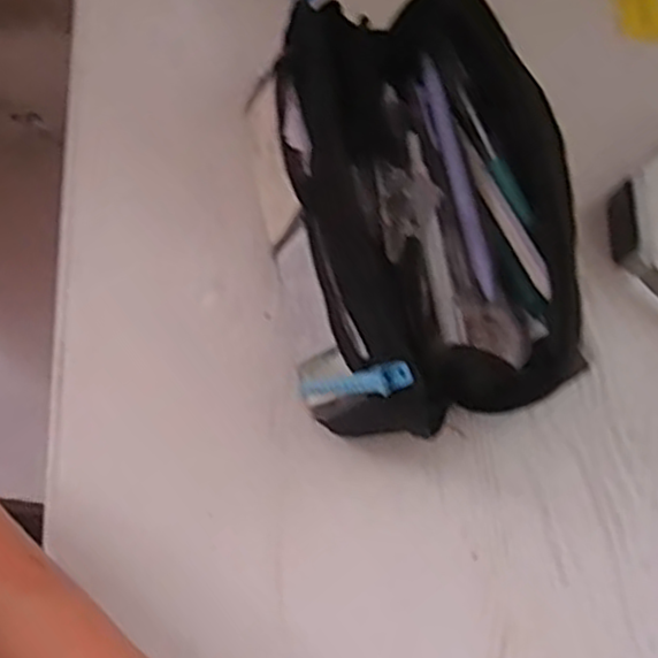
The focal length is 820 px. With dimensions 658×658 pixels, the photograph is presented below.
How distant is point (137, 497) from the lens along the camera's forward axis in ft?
1.303

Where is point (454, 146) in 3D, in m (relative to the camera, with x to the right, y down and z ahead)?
(0.065, -0.095, 0.426)

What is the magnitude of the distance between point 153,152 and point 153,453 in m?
0.170

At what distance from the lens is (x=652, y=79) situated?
1.573 ft

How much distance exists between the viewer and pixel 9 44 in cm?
118.7

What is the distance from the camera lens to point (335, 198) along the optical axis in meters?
0.391

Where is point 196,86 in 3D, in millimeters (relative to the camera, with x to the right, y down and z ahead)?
(-77, -141, 472)

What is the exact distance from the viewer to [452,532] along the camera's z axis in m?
0.396

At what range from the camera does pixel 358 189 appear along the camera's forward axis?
1.294 feet

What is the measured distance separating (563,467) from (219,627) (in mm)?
183

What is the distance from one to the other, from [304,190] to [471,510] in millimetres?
174

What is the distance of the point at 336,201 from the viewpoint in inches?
15.41

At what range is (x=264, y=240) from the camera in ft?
1.444

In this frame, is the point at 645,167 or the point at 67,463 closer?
the point at 67,463

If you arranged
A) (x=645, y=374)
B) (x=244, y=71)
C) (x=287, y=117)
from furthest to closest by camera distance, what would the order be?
(x=244, y=71) → (x=645, y=374) → (x=287, y=117)

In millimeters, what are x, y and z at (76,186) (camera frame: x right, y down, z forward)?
(-140, -79, 448)

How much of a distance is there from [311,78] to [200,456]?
0.194 meters

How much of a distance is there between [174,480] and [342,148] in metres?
0.182

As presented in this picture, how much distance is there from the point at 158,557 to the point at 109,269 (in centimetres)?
15.1

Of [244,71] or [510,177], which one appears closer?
[510,177]

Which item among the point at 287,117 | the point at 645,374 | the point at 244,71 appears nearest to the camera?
the point at 287,117

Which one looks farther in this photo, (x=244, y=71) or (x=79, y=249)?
(x=244, y=71)

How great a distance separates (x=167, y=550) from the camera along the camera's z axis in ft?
1.281
